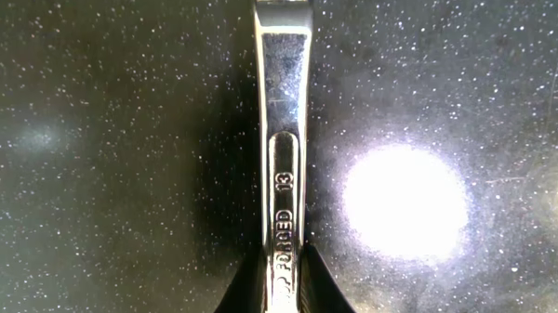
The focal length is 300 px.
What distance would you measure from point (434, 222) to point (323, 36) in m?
0.069

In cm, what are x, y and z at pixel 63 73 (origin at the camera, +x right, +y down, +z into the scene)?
(-6.4, -2.4, 8.7)

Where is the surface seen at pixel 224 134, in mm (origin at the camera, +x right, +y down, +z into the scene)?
(-17, -7, 91)

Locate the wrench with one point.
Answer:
[285,126]

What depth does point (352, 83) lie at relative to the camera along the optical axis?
0.090 m

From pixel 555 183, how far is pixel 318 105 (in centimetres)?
8.0

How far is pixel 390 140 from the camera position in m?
0.093

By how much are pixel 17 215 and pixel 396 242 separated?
12.4 centimetres

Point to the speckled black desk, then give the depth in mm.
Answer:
[105, 154], 92 mm

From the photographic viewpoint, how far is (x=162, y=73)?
0.088 metres

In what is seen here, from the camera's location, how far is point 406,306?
0.104m

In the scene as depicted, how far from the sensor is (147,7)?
8.4 cm

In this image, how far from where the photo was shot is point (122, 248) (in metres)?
0.097

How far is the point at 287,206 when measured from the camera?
0.084 m

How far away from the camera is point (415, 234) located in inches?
3.89

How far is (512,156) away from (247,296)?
0.090 meters
